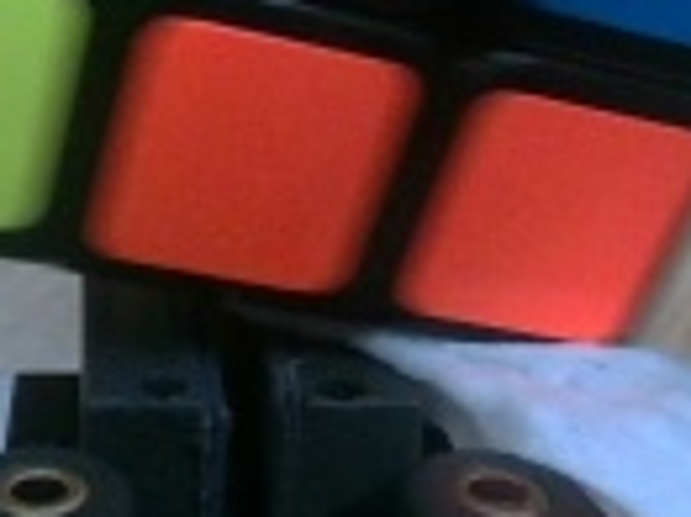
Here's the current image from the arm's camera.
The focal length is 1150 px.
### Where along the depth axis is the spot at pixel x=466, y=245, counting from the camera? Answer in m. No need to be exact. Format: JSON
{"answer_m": 0.06}

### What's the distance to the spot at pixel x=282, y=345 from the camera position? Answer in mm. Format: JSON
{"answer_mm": 102}

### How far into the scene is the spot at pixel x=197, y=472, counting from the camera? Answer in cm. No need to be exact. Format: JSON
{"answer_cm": 9}

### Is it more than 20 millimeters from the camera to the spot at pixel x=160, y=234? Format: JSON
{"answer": true}

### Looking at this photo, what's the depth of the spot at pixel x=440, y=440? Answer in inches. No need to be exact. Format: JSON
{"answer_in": 4}

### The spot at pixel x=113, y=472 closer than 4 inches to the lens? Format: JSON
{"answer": true}

